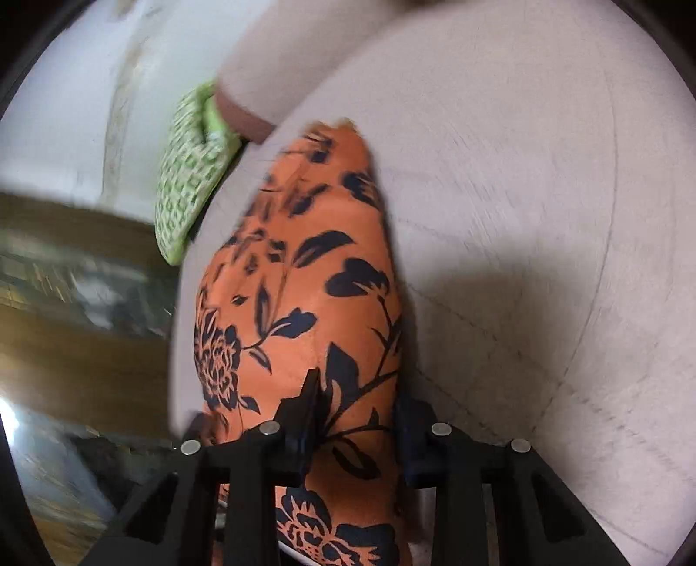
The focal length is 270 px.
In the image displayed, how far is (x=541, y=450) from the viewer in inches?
2.92

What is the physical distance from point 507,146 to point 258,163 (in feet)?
1.568

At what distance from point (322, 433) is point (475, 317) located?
0.265 feet

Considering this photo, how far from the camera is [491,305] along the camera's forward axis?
0.351 feet

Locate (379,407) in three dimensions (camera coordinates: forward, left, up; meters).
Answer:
(0.097, -0.010, -0.039)

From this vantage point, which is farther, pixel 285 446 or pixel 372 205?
pixel 372 205

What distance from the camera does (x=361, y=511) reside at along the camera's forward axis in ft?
0.271

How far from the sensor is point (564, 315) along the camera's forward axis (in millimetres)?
81

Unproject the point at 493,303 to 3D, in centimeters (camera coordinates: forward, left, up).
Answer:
(10.7, -6.2, 0.1)

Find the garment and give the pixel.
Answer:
(313, 261)

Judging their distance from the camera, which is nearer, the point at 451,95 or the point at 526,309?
the point at 526,309

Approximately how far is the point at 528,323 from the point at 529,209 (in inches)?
2.18

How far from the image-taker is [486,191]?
12.2 cm

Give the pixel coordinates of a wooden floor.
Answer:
(78, 348)

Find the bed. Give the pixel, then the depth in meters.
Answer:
(543, 196), 0.097 meters

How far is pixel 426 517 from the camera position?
3.66 inches

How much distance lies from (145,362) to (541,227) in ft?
4.524

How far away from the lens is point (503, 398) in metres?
0.092

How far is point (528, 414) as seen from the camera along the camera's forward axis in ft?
0.269

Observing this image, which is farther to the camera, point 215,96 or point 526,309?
point 215,96
